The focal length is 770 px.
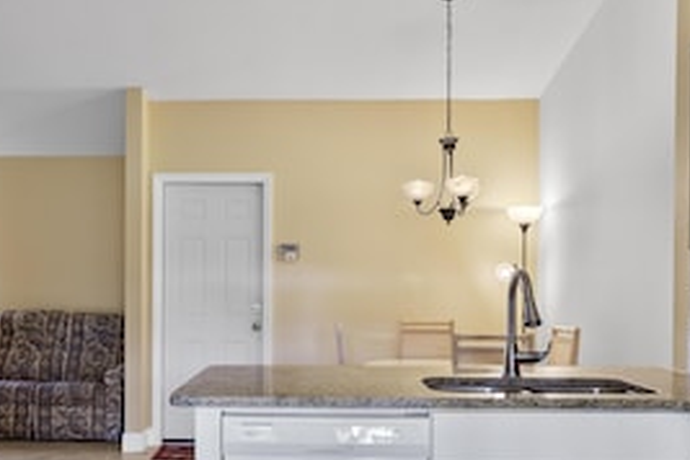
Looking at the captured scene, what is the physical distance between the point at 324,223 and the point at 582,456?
3978mm

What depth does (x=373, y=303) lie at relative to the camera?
5.97 m

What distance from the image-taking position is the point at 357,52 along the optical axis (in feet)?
17.7

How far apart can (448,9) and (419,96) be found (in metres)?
1.15

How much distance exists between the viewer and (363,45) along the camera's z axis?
5319 mm

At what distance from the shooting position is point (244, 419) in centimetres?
213

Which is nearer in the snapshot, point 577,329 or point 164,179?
point 577,329

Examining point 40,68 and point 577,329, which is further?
point 40,68

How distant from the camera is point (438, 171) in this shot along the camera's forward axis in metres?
6.10

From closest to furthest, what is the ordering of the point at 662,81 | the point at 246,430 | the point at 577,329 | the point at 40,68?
1. the point at 246,430
2. the point at 662,81
3. the point at 577,329
4. the point at 40,68

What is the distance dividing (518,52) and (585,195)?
124 cm

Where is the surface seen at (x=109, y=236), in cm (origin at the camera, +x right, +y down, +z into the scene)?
(-206, 7, 660)

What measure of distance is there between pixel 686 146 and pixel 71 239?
5.15 meters

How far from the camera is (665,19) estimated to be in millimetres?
3465

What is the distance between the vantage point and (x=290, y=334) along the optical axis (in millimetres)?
5917

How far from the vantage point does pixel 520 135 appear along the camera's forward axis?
6.09 m

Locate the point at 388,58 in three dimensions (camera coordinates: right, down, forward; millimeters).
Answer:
(283, -1152, 5479)

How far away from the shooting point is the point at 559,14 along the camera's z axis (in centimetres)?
488

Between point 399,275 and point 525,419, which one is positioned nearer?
point 525,419

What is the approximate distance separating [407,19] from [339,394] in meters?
3.39

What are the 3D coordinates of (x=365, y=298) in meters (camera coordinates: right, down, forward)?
(0.15, 0.55, 5.96)

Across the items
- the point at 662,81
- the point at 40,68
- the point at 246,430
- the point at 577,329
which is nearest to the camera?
the point at 246,430

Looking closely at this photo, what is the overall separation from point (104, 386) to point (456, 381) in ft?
13.1
